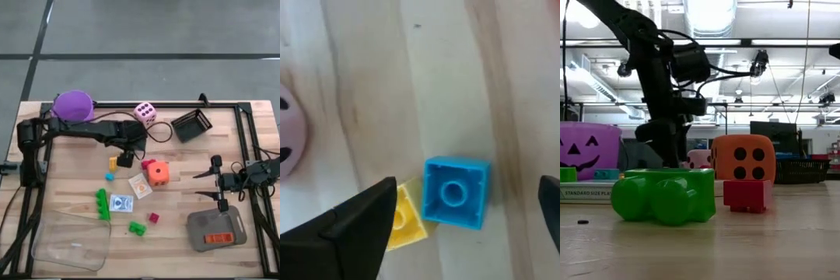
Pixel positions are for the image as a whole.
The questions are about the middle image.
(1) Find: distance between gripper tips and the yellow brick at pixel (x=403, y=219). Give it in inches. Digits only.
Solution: 1.9
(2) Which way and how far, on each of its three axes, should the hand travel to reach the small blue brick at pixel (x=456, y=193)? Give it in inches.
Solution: left: 0.2, down: 0.5, forward: 0.6
